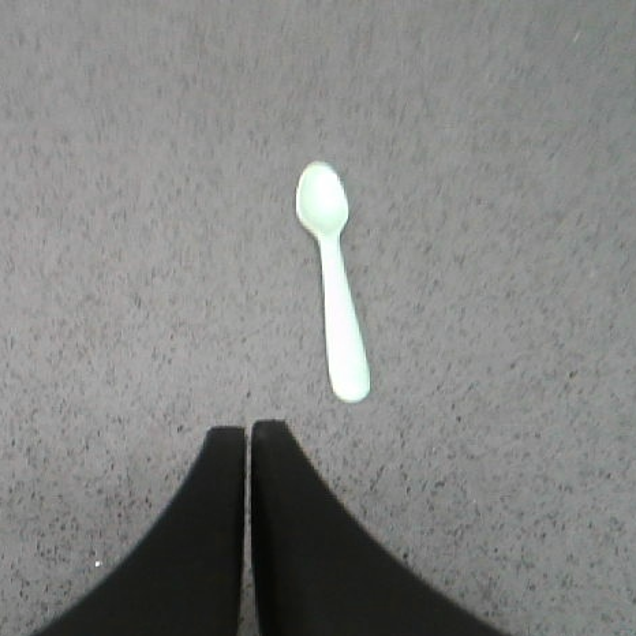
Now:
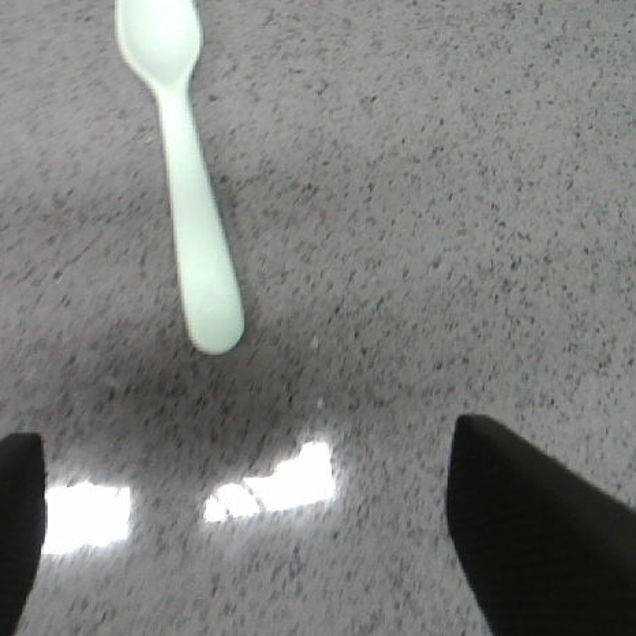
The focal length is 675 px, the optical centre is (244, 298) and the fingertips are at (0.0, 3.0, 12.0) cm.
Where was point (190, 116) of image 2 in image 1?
[339, 256]
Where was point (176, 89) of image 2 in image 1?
[332, 239]
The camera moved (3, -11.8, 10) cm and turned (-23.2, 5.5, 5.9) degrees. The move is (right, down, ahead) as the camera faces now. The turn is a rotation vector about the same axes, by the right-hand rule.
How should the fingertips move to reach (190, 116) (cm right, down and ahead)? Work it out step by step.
In image 1: (339, 256)
Lens distortion: small
Without the rotation = (339, 256) rotated by (23.2, -5.5, -5.9) degrees = (260, -48)
Shift in y = -48 - 116 = -164 px
Pixels from centre = -48 - 298 = -346 px
Depth = (focal length * move down - pixels from centre * move ahead) / shift = (675 * (-11.8) - (-346) * 10) / (-164) = (-7965 - (-3460)) / (-164) = -4505 / (-164) = 27.5 cm
Right of the camera = (x - centre x) * depth / focal length = (190 - 244) * 27.5 / 675 = -2.2 cm
Down from the camera = (y - centre y) * depth / focal length = (116 - 298) * 27.5 / 675 = -7.4 cm
From the fingertips = (right, down, depth) - fingertips = (-2.2, -7.4, 27.5) - (0.0, 3.0, 12.0) = (-2.2, -10.4, 15.5) cm
If I closed now, would that point be between the fingertips? no
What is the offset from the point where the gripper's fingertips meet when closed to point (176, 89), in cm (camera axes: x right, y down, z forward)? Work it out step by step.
In image 1: (332, 239)
Lens distortion: small
Without the rotation = (332, 239) rotated by (23.2, -5.5, -5.9) degrees = (250, -69)
Shift in y = -69 - 89 = -158 px
Pixels from centre = -69 - 298 = -367 px
Depth = (focal length * move down - pixels from centre * move ahead) / shift = (675 * (-11.8) - (-367) * 10) / (-158) = (-7965 - (-3670)) / (-158) = -4295 / (-158) = 27.2 cm
Right of the camera = (x - centre x) * depth / focal length = (176 - 244) * 27.2 / 675 = -2.7 cm
Down from the camera = (y - centre y) * depth / focal length = (89 - 298) * 27.2 / 675 = -8.4 cm
From the fingertips = (right, down, depth) - fingertips = (-2.7, -8.4, 27.2) - (0.0, 3.0, 12.0) = (-2.7, -11.4, 15.2) cm
If I closed now, would that point be between the fingertips? no
